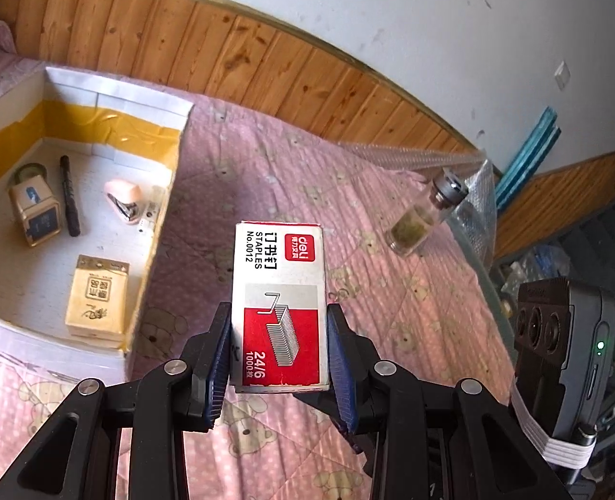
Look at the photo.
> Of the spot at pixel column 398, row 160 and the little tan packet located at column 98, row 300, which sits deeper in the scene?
the spot at pixel column 398, row 160
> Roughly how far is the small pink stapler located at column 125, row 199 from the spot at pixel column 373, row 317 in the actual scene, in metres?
0.360 meters
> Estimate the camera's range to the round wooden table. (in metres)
not in view
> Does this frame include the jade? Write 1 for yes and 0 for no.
0
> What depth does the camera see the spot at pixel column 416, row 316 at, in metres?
0.473 meters
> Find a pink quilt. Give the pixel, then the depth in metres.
column 378, row 253, 0.526 meters
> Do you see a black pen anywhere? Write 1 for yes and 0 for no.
1
